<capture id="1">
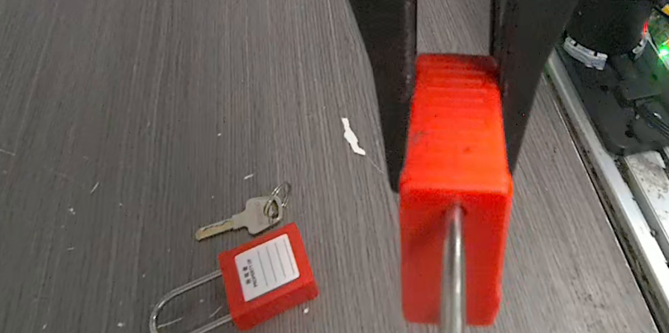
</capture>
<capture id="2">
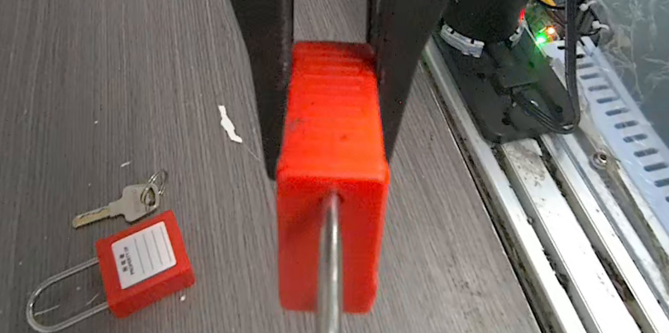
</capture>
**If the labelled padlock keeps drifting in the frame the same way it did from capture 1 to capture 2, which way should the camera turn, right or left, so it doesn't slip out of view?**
left

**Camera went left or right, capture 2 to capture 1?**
left

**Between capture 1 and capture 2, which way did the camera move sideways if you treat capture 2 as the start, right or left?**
left

